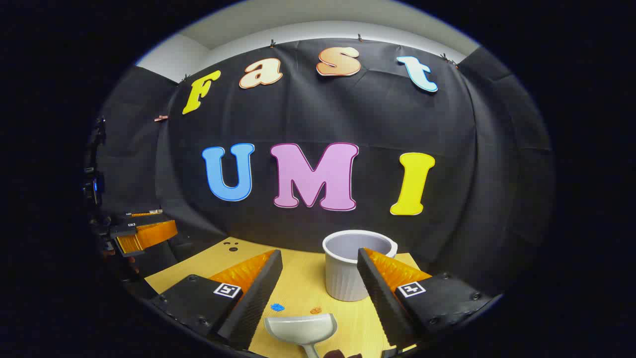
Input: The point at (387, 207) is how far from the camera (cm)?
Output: Around 60.7 centimetres.
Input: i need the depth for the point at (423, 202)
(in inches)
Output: Around 22.7 inches.
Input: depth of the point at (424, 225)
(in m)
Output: Around 0.603 metres.
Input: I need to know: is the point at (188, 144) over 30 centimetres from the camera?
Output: Yes.
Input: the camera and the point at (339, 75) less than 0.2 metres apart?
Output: No.
